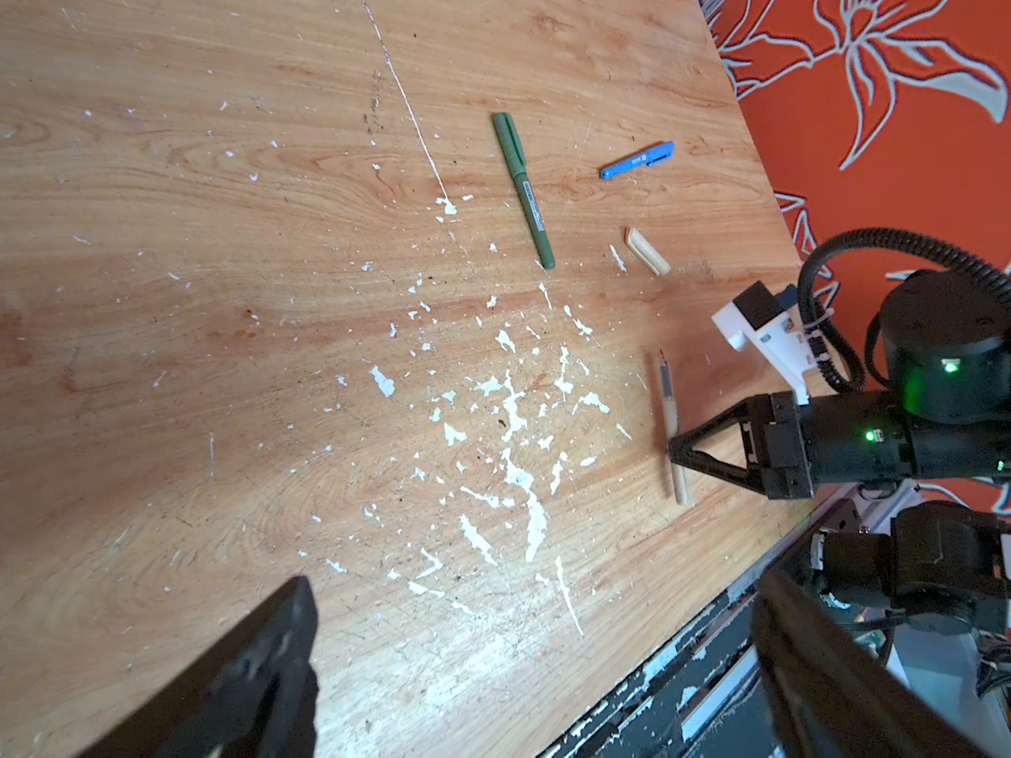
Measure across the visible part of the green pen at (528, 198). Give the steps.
Actual size ≈ 13.9 cm
Edge pixels: (500, 113), (552, 269)
Size in pixels = √((552 - 500)² + (269 - 113)²) = 164 px
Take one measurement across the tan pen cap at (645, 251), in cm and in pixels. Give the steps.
Actual size ≈ 5.8 cm
Edge pixels: (626, 232), (666, 274)
Size in pixels = √((666 - 626)² + (274 - 232)²) = 58 px
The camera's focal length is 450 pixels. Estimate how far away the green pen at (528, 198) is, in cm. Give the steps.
Distance from the camera = focal length × actual size / size in pixels = 450 × 13.9 / 164 = 38.1 cm
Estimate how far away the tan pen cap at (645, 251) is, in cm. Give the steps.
Distance from the camera = focal length × actual size / size in pixels = 450 × 5.8 / 58 = 45.0 cm
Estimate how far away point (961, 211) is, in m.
0.580
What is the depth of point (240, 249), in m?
0.265
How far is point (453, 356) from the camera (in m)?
0.319
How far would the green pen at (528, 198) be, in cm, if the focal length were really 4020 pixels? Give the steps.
Distance from the camera = focal length × actual size / size in pixels = 4020 × 13.9 / 164 = 340.7 cm
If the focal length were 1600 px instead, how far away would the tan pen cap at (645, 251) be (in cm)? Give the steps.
Distance from the camera = focal length × actual size / size in pixels = 1600 × 5.8 / 58 = 160.0 cm
